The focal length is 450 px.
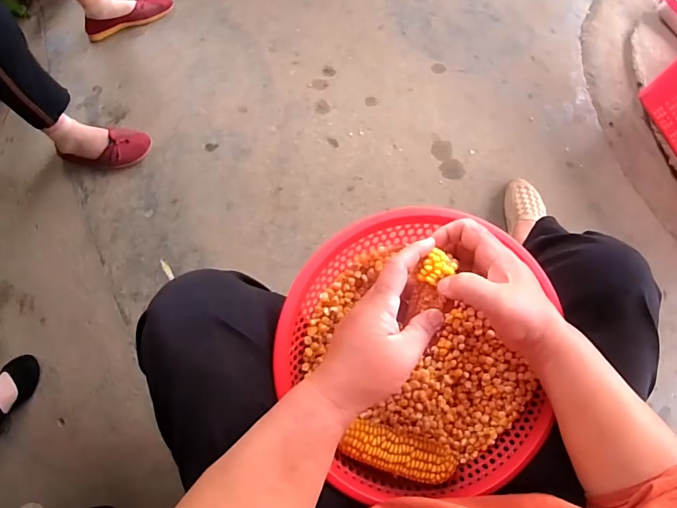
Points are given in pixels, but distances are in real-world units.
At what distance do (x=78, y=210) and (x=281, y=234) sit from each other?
0.471 m

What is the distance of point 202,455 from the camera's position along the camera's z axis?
0.361 metres

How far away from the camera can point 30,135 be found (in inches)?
35.55

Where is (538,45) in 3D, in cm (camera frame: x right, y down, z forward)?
(52.5, -56.2, 103.0)

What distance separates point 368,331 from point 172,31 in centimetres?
98.7

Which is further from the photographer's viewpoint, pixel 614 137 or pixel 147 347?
pixel 614 137

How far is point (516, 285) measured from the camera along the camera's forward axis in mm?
355

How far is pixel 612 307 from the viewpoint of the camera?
1.252 ft

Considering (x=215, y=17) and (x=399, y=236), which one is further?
(x=215, y=17)

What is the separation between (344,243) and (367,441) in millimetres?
199

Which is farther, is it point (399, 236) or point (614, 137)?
point (614, 137)

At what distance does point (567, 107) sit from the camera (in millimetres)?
978

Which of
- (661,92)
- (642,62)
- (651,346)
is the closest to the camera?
(651,346)

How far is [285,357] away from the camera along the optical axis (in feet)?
1.385

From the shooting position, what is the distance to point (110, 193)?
0.883m

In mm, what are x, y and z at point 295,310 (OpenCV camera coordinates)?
(-41, 53, 426)

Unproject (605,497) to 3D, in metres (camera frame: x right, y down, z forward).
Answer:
(0.237, 0.223, 0.312)

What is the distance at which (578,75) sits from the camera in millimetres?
1014

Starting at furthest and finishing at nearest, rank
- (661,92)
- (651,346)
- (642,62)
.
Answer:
(642,62) > (661,92) > (651,346)

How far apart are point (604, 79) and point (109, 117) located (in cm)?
126.9

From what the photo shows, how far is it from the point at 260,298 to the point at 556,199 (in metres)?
0.751

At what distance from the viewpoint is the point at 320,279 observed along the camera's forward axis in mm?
464

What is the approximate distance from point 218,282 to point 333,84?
0.670 m
